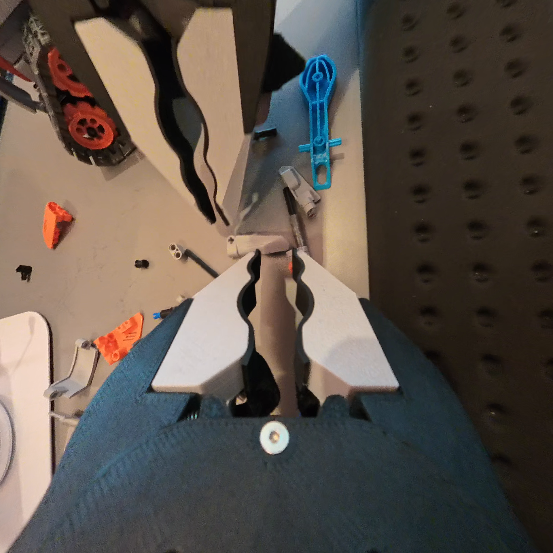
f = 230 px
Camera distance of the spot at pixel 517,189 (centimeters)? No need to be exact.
It's about 11 cm away.

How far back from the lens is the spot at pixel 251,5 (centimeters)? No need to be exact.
Close to 8 cm.

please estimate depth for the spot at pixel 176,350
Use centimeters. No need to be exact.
Its depth is about 7 cm.

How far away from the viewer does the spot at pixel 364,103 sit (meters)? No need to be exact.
Maybe 0.15 m.

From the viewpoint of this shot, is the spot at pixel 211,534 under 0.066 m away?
Yes

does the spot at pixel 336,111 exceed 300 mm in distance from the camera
No

